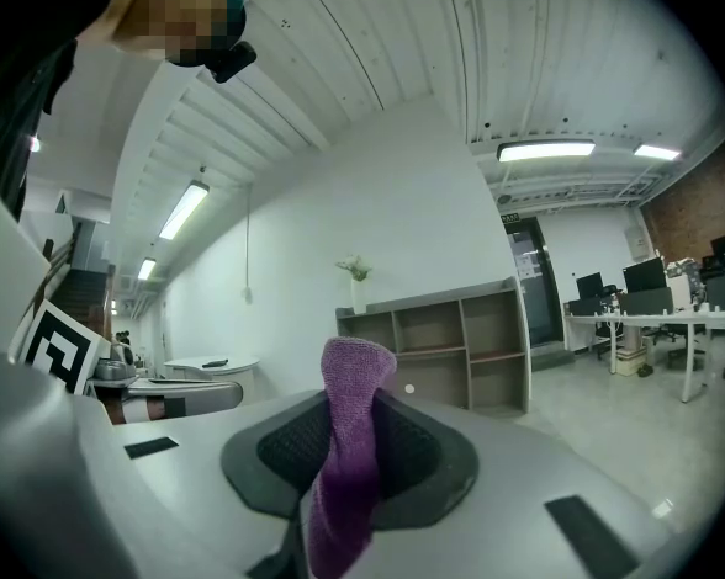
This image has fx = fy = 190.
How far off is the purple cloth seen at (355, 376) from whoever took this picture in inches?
about 3.7 inches
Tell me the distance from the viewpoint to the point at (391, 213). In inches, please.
about 42.2 inches
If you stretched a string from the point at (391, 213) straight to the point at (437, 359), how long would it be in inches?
about 33.6 inches
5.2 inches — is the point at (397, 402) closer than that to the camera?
yes
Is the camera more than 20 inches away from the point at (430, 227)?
yes
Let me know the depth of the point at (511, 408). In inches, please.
about 25.5 inches
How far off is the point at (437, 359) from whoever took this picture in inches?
about 34.4 inches
